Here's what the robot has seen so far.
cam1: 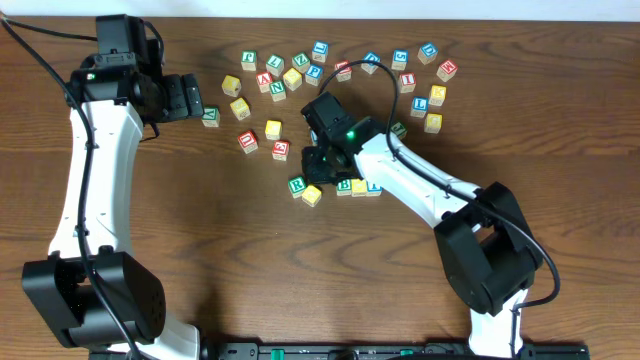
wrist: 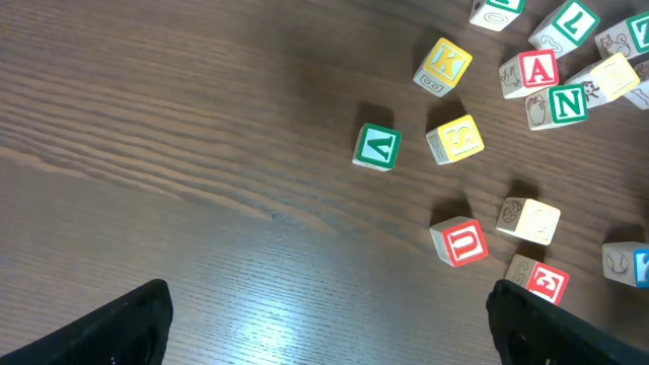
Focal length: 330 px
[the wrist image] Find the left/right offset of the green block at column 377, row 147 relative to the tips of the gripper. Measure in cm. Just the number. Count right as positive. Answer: +4.0
